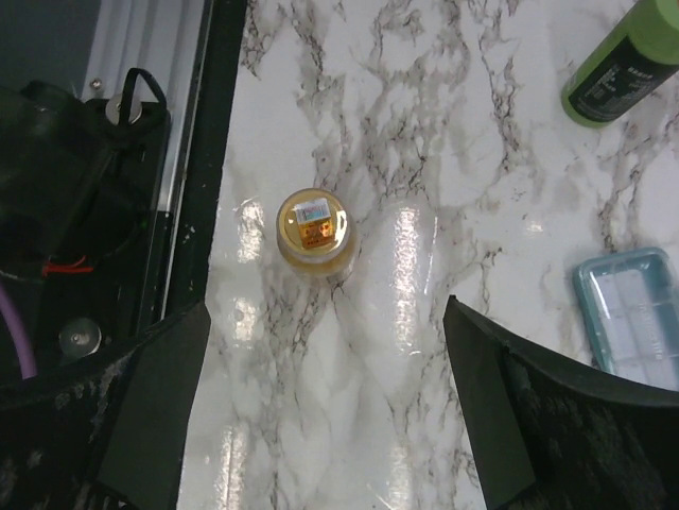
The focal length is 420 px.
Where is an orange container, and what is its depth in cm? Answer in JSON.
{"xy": [314, 228], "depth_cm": 22.3}
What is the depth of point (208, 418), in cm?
29.8
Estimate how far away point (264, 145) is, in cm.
33.6
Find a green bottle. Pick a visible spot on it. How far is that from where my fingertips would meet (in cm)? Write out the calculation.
Where the fingertips would meet: pixel (325, 312), depth ≈ 14.9 cm
Green bottle: pixel (621, 64), depth ≈ 27.0 cm
Forward = object depth − fingertip depth = 27.0 − 14.9 = 12.1 cm
Right of the fingertips ≈ 18.9 cm
Down from the fingertips ≈ -14.6 cm
Total distance = √(forward² + right² + down²) = √(12.1² + 18.9² + (-14.6)²) = 26.8 cm
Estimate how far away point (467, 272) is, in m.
0.315
